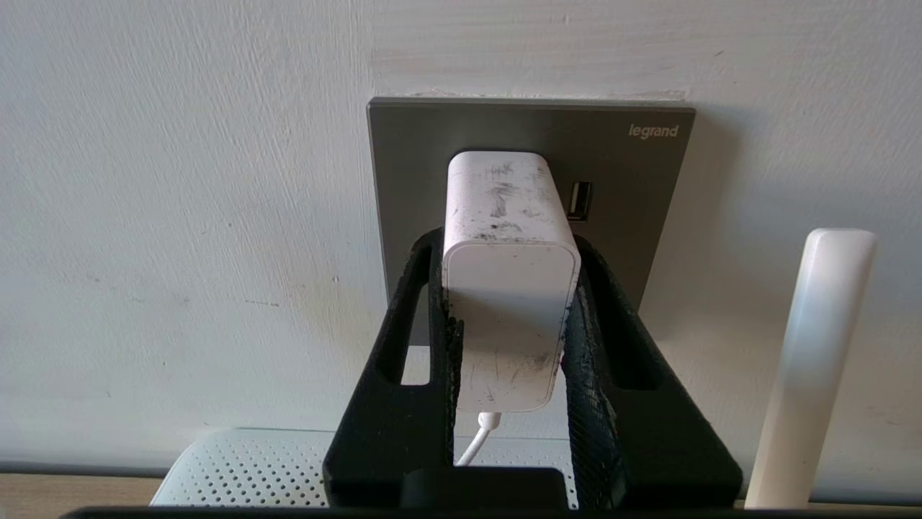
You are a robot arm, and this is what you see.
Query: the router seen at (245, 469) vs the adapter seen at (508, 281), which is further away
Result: That would be the router.
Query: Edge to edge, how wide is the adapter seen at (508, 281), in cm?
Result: My estimate is 2.8 centimeters.
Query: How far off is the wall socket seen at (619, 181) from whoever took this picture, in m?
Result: Depth: 0.129 meters.
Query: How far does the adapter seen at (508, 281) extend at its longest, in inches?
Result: Around 2.7 inches, longest side.
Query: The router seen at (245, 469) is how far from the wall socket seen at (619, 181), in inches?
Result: I'd say 8.0 inches.
